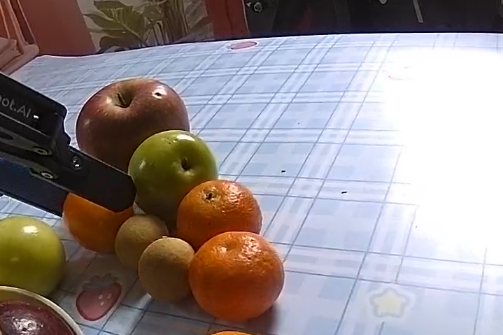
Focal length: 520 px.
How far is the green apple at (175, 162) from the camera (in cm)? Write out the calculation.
Real size ≈ 4.4 cm
Opposite edges: (138, 205), (198, 138)
Size in the image = sqrt((198 - 138)^2 + (205 - 138)^2) = 90 px
Distance from the camera = focal length * real size / size in the image = 520 * 4.4 / 90 = 25.4 cm
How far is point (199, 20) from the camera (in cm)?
112.8
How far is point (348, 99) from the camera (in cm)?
32.8
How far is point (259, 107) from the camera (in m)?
0.351
